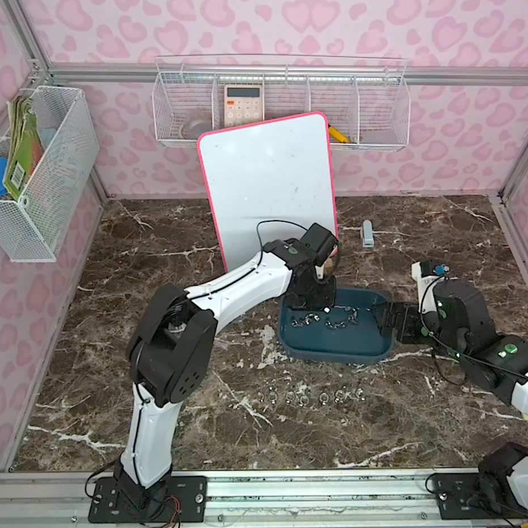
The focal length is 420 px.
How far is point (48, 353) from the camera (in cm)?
98.3
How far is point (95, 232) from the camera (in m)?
1.20
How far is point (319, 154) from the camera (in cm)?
91.1
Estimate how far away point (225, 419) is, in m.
0.84
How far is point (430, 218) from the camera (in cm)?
118.0
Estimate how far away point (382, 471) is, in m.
0.78
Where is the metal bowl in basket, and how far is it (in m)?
(194, 128), 0.948 m
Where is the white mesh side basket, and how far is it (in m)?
(53, 144), 0.793 m
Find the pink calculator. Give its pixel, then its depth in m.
(243, 102), 0.962 m
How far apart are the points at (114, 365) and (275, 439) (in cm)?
38.2
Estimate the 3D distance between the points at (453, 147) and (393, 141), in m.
0.25
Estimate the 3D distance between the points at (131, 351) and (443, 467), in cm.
61.8
